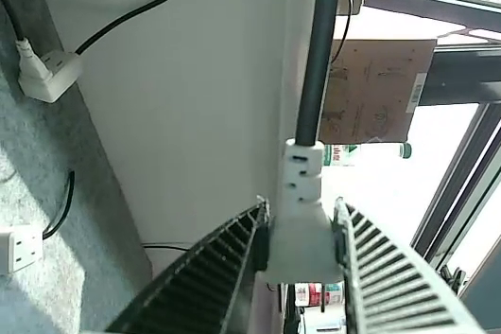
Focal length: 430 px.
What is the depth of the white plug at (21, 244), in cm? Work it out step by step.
Physical span ~ 3.1 cm
Edge pixels: (21, 225), (21, 268)
Span in the image = 268 - 225 = 43 px
Distance from the camera = focal length * physical span / span in the image = 430 * 3.1 / 43 = 31.0 cm
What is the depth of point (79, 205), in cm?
47.7
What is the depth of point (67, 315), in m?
0.42
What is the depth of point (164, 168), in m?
0.61
